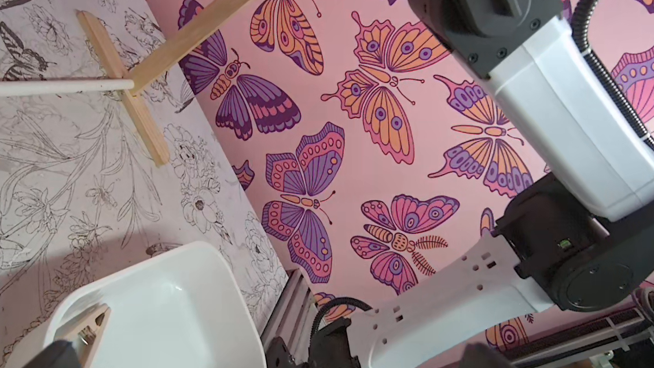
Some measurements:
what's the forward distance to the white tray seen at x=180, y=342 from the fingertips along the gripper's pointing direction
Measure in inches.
8.6 in forward.
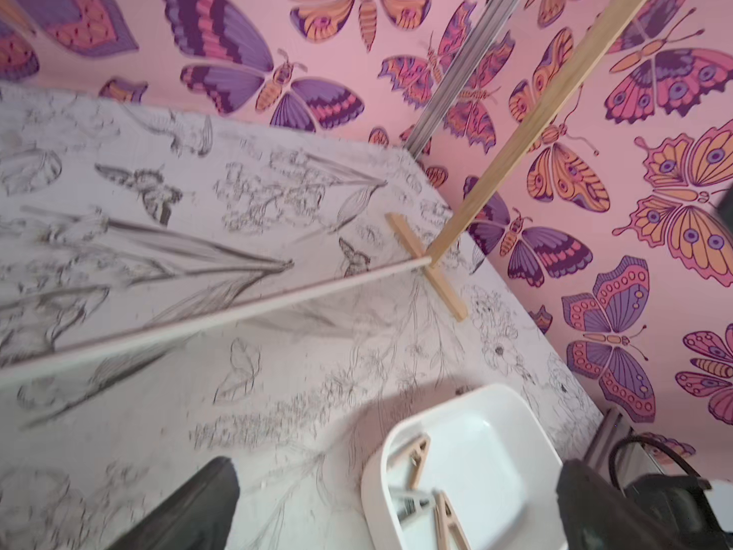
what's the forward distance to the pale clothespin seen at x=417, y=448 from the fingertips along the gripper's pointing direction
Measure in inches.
7.7 in forward.
